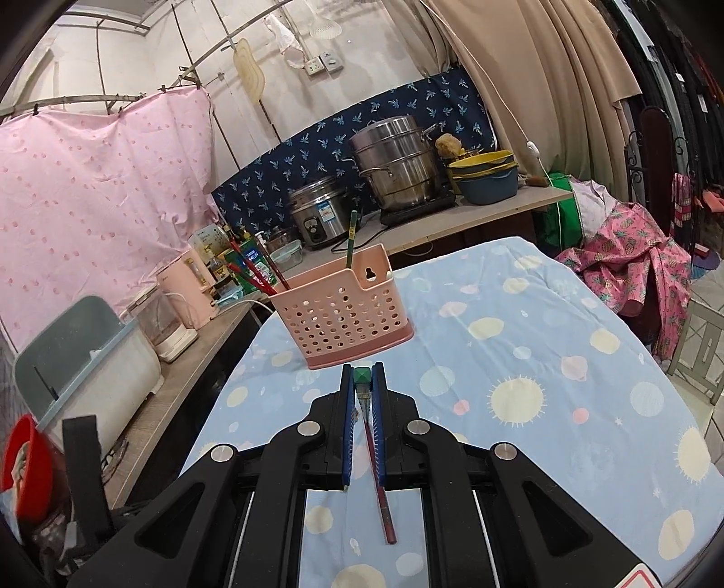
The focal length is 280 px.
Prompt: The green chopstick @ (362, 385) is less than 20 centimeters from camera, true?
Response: yes

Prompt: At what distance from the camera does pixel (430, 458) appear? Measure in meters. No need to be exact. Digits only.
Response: 0.06

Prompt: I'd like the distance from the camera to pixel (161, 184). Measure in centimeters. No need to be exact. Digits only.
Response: 95

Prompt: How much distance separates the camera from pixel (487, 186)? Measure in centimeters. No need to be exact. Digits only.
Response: 75

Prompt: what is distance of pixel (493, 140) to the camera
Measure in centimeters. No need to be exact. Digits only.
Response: 95

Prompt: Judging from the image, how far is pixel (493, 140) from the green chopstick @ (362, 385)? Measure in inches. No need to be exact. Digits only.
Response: 49

